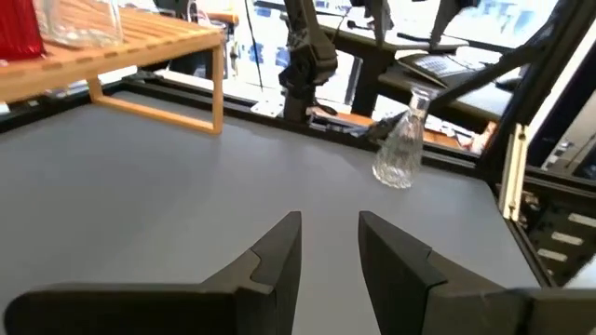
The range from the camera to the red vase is 200 mm.
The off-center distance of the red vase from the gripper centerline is 197 mm left.
